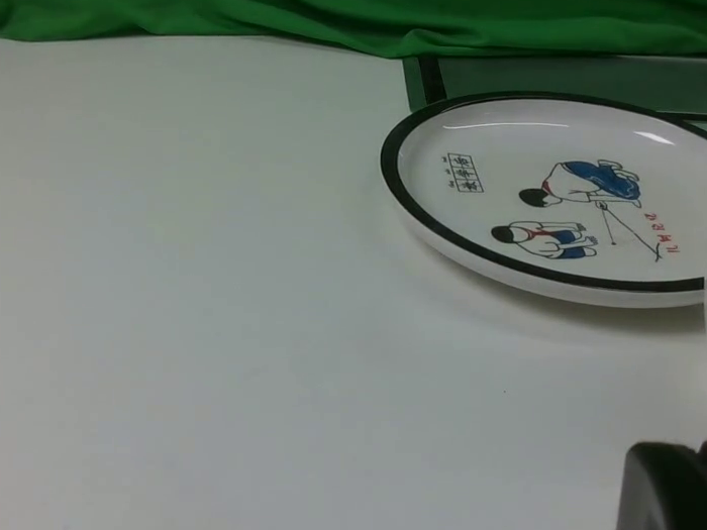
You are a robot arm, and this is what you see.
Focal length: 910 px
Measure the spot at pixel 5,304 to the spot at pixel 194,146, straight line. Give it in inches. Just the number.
6.0
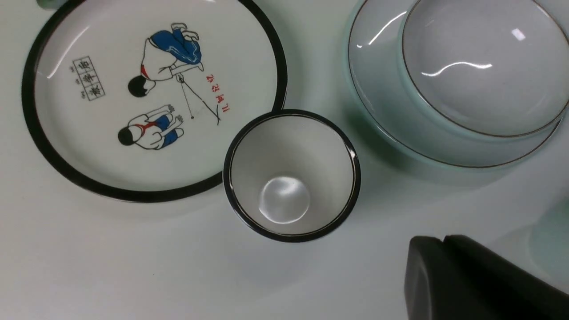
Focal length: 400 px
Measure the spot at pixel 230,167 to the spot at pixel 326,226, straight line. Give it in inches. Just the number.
2.4
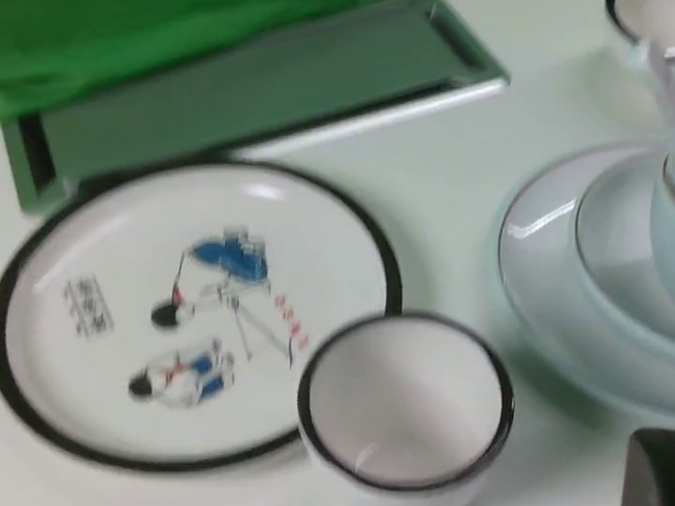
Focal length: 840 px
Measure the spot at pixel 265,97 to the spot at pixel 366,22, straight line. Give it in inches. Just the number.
3.9
